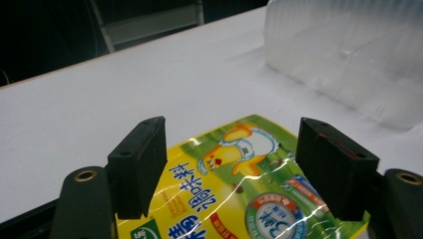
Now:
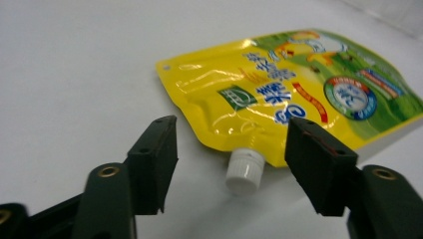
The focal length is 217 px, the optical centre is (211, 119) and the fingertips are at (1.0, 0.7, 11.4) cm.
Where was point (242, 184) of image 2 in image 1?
out of view
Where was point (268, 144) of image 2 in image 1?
out of view
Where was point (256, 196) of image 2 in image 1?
out of view
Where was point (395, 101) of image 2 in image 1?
[328, 216]
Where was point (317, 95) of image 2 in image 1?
[237, 228]
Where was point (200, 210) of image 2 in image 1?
out of view
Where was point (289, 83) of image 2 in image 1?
[207, 215]
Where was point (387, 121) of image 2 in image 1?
out of view
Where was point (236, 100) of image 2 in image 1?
out of view
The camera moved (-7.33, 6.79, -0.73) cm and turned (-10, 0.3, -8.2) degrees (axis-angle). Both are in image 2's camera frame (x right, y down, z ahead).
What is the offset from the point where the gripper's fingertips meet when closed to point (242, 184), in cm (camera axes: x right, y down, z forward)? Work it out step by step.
Match in image 1: out of view, so can't triangulate
Depth by eye ≈ 12.7 cm
Right of the camera = (x − centre x) × depth ÷ focal length = (242 − 211) × 12.7 ÷ 217 = 1.8 cm
Down from the camera = (y − centre y) × depth ÷ focal length = (184 − 119) × 12.7 ÷ 217 = 3.8 cm
From the fingertips = (right, down, depth) − fingertips = (1.8, 3.8, 12.7) − (1.0, 0.7, 11.4) = (0.8, 3.1, 1.3) cm
If I closed now, would that point be between the fingertips? no
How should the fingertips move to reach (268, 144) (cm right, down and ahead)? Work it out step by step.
Match in image 1: out of view, so can't triangulate
Depth by eye ≈ 14.1 cm
Right of the camera = (x − centre x) × depth ÷ focal length = (268 − 211) × 14.1 ÷ 217 = 3.7 cm
Down from the camera = (y − centre y) × depth ÷ focal length = (144 − 119) × 14.1 ÷ 217 = 1.6 cm
From the fingertips = (right, down, depth) − fingertips = (3.7, 1.6, 14.1) − (1.0, 0.7, 11.4) = (2.7, 0.9, 2.7) cm
If I closed now, would that point be between the fingertips? no
